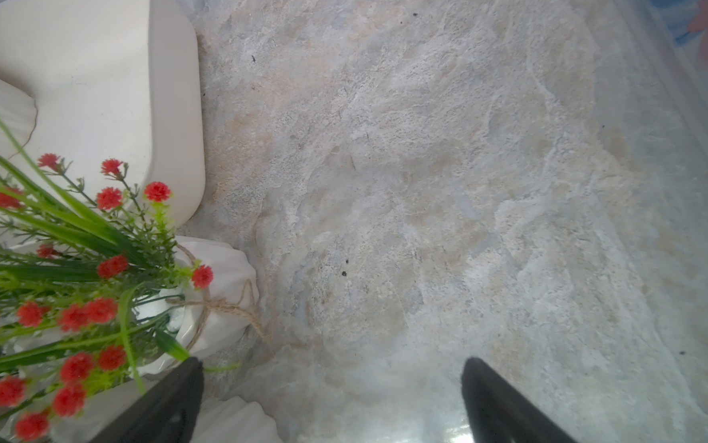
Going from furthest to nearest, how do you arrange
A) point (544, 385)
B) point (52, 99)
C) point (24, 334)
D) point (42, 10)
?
1. point (52, 99)
2. point (42, 10)
3. point (544, 385)
4. point (24, 334)

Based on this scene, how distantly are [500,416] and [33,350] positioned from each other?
0.176 m

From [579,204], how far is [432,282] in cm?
13.2

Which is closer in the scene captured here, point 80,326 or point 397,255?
point 80,326

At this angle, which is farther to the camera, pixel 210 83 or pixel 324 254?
pixel 210 83

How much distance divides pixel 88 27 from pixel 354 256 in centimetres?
41.8

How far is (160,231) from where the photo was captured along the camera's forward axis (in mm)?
143

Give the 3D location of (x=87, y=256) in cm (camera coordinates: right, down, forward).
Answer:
(-14.5, 1.7, 13.7)

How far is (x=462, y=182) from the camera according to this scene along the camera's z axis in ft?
0.817

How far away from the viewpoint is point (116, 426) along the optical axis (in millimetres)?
62

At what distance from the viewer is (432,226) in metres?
0.247

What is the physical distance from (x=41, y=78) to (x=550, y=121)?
617 mm

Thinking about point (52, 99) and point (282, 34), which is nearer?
point (282, 34)

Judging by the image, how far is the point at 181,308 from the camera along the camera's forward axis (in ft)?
0.591

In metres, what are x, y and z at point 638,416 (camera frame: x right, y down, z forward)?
(0.201, 0.128, 0.206)

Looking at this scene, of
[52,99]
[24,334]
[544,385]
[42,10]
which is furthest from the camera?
[52,99]

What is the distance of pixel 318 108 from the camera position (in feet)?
0.925

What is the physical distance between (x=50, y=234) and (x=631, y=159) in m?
0.393

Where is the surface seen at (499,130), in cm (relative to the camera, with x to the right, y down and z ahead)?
(13.0, -7.7, 25.1)

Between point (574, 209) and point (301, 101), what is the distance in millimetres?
268

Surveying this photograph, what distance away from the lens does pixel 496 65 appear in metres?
0.260

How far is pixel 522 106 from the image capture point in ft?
0.823

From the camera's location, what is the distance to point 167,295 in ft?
0.574
